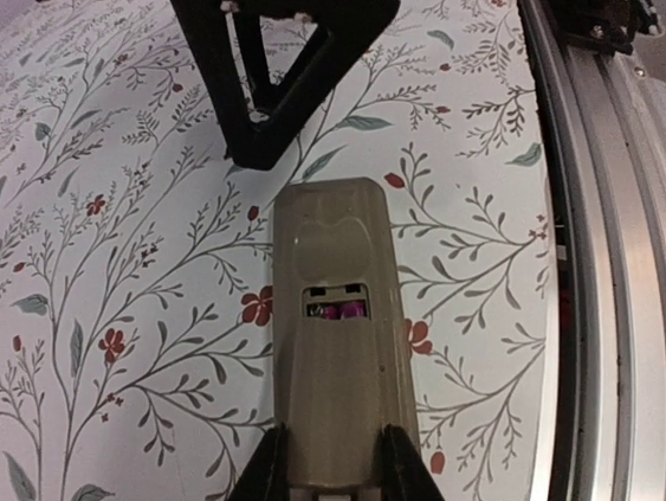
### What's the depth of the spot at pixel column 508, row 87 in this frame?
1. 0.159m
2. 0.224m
2.

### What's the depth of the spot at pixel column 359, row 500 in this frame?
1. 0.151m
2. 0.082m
2.

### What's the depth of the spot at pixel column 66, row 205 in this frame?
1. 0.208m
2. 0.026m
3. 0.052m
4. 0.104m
1.

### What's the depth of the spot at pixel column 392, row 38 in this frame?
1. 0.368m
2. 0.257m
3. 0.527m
2.

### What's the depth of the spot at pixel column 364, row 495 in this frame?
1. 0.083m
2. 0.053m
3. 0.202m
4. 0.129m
1.

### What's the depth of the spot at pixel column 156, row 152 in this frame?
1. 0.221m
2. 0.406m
1.

